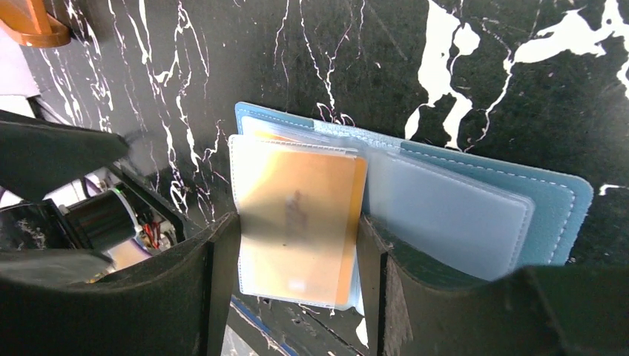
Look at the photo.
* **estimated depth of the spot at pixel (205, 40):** 17.7cm.
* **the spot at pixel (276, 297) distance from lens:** 17.1cm.
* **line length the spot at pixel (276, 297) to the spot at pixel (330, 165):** 8.5cm.
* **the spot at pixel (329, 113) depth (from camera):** 14.2cm.
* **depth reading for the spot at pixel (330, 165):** 12.7cm.
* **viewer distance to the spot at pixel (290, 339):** 26.5cm.
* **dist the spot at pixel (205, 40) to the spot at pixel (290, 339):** 23.0cm.
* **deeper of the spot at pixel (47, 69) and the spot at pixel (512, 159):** The spot at pixel (47, 69).
